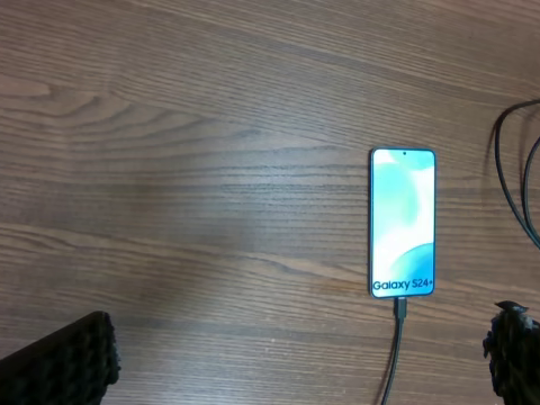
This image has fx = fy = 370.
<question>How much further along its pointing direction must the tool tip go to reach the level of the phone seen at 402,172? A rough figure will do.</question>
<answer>Estimated 29 centimeters.</answer>
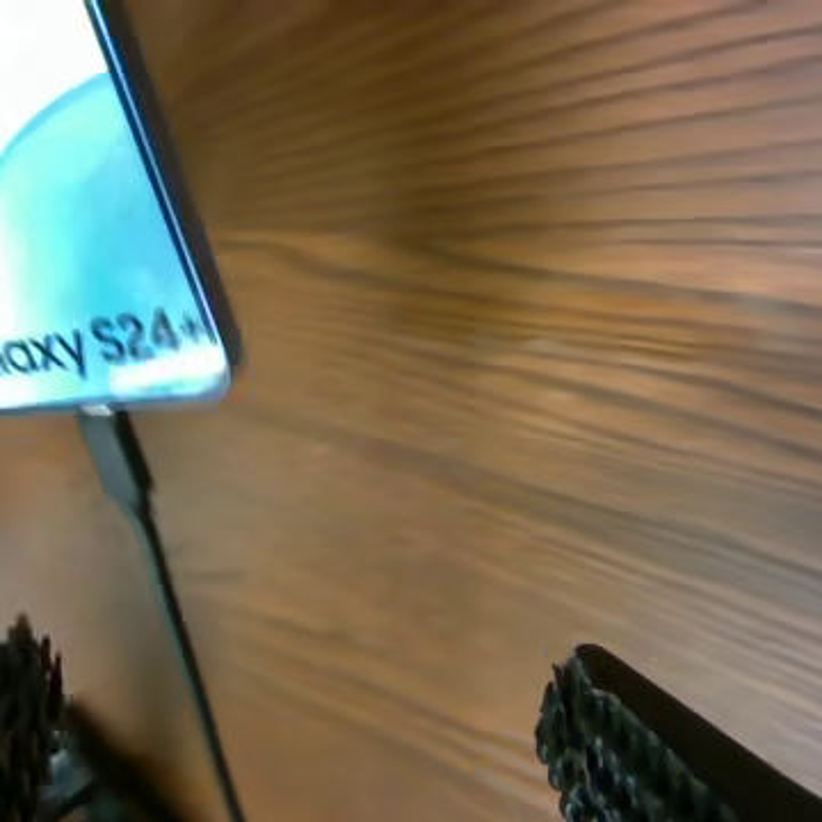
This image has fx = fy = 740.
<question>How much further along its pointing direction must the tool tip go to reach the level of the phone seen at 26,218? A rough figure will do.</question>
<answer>Estimated 6 centimeters.</answer>
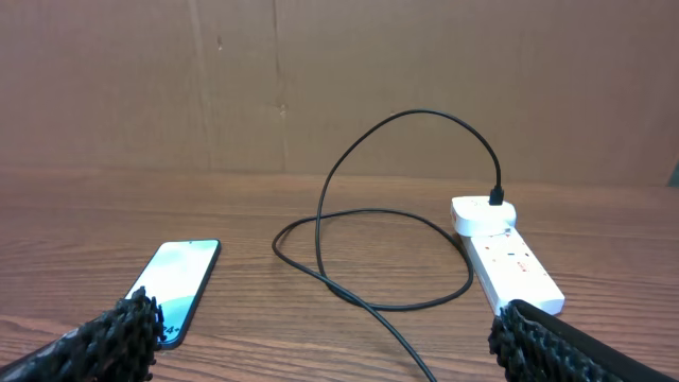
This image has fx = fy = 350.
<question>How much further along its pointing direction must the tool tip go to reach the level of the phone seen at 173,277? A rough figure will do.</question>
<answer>Estimated 23 centimeters.</answer>
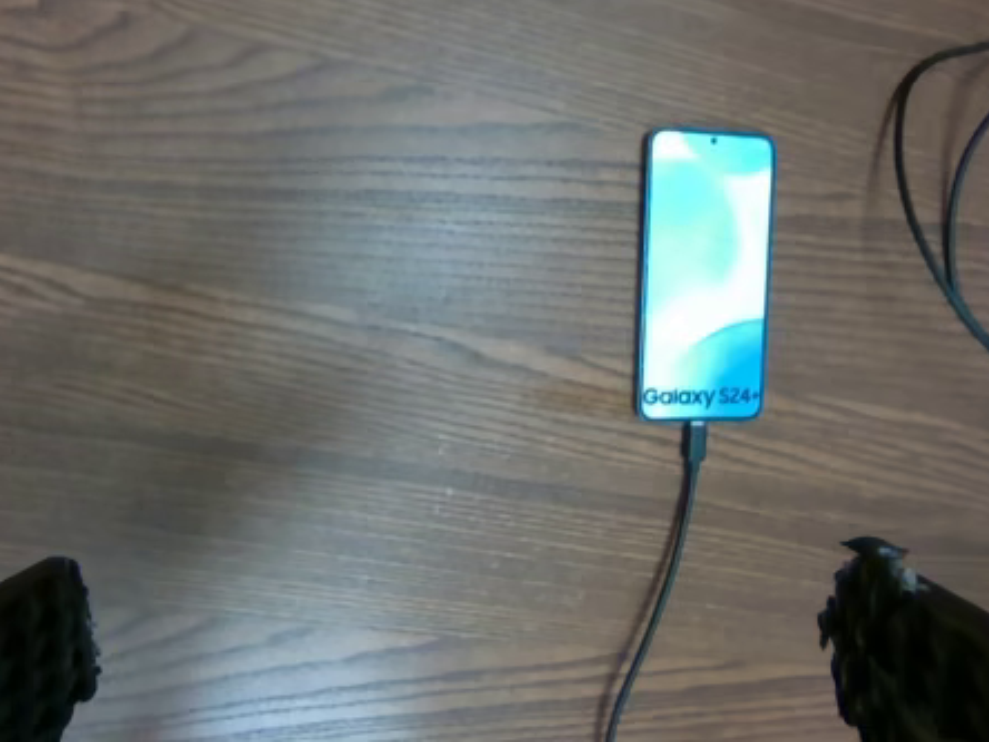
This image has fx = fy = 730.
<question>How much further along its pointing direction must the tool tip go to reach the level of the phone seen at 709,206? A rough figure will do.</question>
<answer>Estimated 31 centimeters.</answer>
